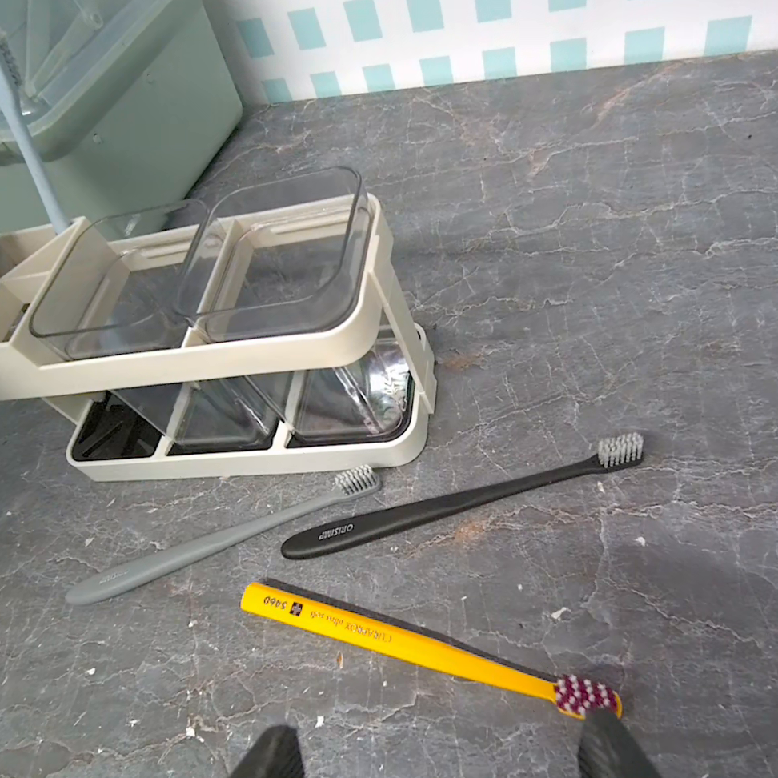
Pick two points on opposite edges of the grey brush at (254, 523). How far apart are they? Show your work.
Actual size ≈ 18.1 cm
Edges: (65, 599), (375, 475)
Size in pixels = sqrt((375 - 65)^2 + (599 - 475)^2) = 334 px
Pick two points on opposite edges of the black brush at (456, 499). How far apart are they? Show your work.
Actual size ≈ 18.4 cm
Edges: (281, 551), (642, 445)
Size in pixels = sqrt((642 - 281)^2 + (551 - 445)^2) = 376 px
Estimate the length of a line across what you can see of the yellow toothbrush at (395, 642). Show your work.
Actual size ≈ 17.6 cm
Edges: (243, 598), (621, 709)
Size in pixels = sqrt((621 - 243)^2 + (709 - 598)^2) = 394 px
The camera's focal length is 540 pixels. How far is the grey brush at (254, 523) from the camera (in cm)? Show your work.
Depth = focal length * actual size / size in pixels = 540 * 18.1 / 334 = 29.3 cm
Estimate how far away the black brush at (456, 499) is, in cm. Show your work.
Depth = focal length * actual size / size in pixels = 540 * 18.4 / 376 = 26.4 cm
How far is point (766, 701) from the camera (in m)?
0.20
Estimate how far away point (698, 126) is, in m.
0.37
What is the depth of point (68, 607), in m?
0.30
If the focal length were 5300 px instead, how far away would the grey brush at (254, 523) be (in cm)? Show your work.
Depth = focal length * actual size / size in pixels = 5300 * 18.1 / 334 = 287.2 cm
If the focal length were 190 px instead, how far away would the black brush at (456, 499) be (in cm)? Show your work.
Depth = focal length * actual size / size in pixels = 190 * 18.4 / 376 = 9.3 cm
